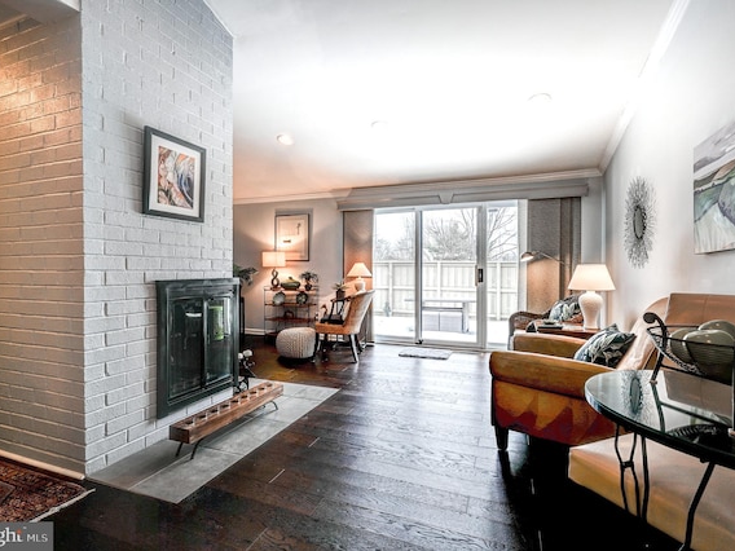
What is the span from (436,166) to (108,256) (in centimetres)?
367

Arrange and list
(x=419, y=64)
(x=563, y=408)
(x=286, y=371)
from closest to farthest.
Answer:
(x=563, y=408), (x=419, y=64), (x=286, y=371)

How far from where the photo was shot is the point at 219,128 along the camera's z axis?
2.73 metres

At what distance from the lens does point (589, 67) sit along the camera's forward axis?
2.62 metres

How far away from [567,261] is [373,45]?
3.40 m

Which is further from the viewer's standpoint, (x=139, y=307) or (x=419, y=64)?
(x=419, y=64)

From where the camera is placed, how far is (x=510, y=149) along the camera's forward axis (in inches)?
156

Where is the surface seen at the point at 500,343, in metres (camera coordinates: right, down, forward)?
(1.87, 0.95, 4.93)

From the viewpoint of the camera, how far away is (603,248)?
13.8ft

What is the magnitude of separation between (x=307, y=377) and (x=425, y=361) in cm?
146

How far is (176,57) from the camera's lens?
2400mm

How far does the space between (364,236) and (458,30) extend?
3.29 m

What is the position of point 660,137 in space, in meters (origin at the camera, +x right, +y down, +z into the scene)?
(1.90, -0.89, 2.24)

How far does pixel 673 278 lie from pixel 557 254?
246 cm

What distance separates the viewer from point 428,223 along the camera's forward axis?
5.23 m

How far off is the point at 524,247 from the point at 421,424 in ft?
10.0

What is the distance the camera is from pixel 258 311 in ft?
20.5

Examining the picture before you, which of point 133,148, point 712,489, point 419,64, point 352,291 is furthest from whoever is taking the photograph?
point 352,291

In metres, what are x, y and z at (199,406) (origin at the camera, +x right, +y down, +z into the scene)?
(-1.20, 0.94, 2.59)

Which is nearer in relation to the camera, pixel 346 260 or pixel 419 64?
pixel 419 64

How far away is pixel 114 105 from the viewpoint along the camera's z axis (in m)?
2.03

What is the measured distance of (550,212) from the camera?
445 cm

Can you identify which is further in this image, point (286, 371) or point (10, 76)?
point (286, 371)
